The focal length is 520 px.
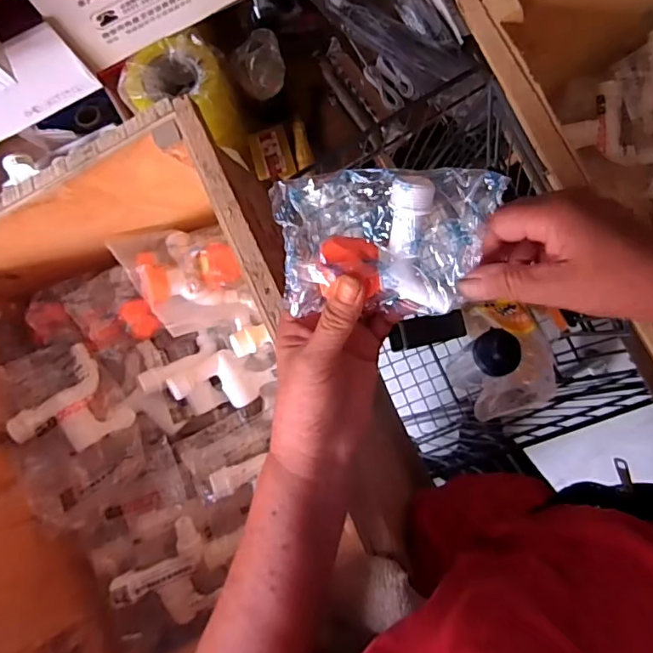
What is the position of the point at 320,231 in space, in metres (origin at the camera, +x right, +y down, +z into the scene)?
(-0.001, -0.060, 0.315)

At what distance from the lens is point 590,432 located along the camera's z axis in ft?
4.43

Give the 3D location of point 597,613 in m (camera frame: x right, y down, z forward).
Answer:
(0.133, 0.135, 0.266)

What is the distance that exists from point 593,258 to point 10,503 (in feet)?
1.78

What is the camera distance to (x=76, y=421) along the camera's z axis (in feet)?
1.90

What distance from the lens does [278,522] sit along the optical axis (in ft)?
1.09

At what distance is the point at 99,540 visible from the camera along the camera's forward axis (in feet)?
1.91

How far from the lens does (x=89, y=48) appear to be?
37.4cm

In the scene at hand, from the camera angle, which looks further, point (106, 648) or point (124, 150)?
point (106, 648)

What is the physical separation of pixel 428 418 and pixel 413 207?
0.69 metres

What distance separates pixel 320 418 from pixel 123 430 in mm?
330

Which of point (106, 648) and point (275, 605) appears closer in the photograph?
point (275, 605)

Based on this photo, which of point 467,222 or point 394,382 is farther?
point 394,382

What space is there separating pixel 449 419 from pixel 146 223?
1.990 ft

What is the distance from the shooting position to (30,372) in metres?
0.59

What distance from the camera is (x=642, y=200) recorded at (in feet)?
1.72

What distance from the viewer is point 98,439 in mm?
590

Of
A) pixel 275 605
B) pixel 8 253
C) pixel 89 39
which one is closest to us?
pixel 275 605

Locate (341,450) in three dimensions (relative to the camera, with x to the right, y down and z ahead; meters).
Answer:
(0.013, 0.072, 0.344)

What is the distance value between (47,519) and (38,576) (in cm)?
4.6

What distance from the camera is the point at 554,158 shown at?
1.150 ft

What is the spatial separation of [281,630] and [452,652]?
0.336 feet

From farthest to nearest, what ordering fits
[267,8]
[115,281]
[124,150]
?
1. [267,8]
2. [115,281]
3. [124,150]
